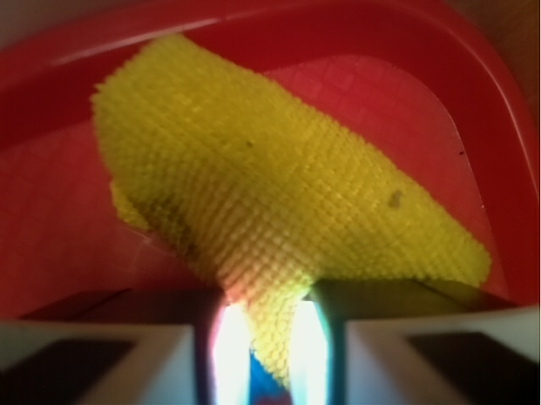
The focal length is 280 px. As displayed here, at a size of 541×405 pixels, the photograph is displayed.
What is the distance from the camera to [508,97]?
0.285 ft

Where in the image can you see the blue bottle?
[261, 390]

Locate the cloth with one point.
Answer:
(270,194)
